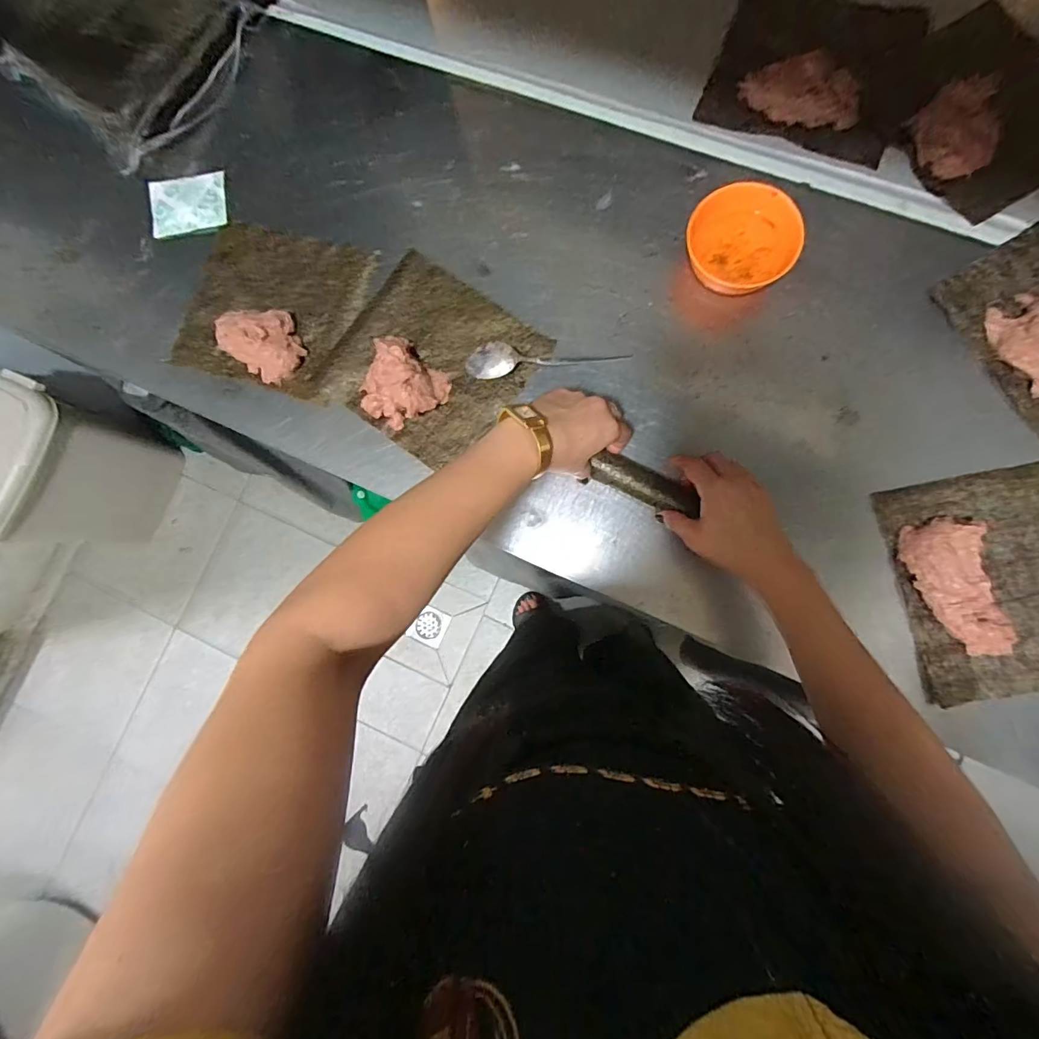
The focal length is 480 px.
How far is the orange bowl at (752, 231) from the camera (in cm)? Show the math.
Endpoints: (685, 237), (805, 237)
Actual span ~ 12.0 cm
Span in the image = 805 - 685 = 120 px
Depth = focal length * actual span / span in the image = 480 * 12.0 / 120 = 48.0 cm
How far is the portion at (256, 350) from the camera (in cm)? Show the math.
Endpoints: (217, 348), (305, 348)
Actual span ~ 9.6 cm
Span in the image = 305 - 217 = 88 px
Depth = focal length * actual span / span in the image = 480 * 9.6 / 88 = 52.4 cm
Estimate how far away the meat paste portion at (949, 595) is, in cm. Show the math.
Endpoints: (938, 516), (977, 657)
Actual span ~ 13.3 cm
Span in the image = sqrt((977 - 938)**2 + (657 - 516)**2) = 146 px
Depth = focal length * actual span / span in the image = 480 * 13.3 / 146 = 43.7 cm
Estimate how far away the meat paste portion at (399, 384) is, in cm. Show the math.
Endpoints: (374, 339), (446, 402)
Actual span ~ 10.1 cm
Span in the image = sqrt((446 - 374)**2 + (402 - 339)**2) = 96 px
Depth = focal length * actual span / span in the image = 480 * 10.1 / 96 = 50.5 cm
